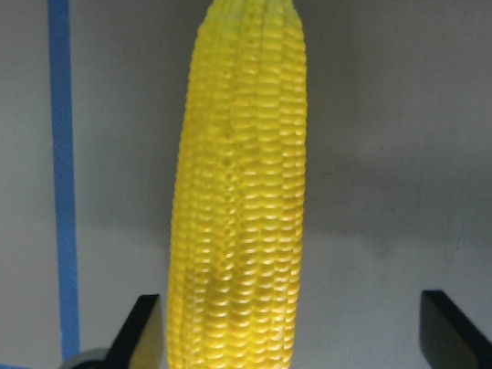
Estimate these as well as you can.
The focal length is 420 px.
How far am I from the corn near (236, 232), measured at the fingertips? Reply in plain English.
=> The distance from the fingertips to the corn near (236, 232) is 0.041 meters.
